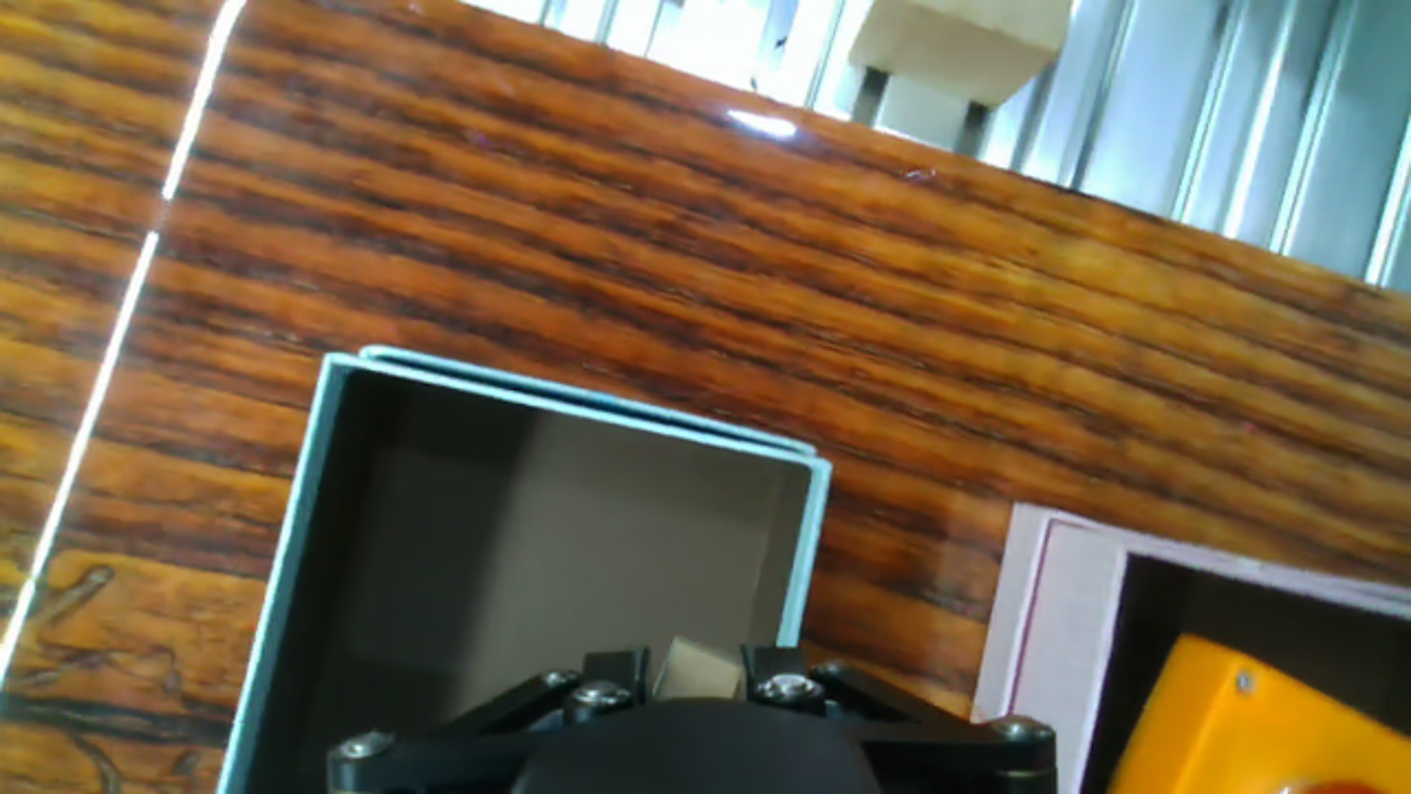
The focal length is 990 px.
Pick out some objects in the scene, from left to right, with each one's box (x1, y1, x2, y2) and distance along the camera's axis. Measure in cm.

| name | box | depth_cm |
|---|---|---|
| light blue box | [220, 346, 831, 794] | 35.0 |
| silver metal rack | [474, 0, 1411, 291] | 37.9 |

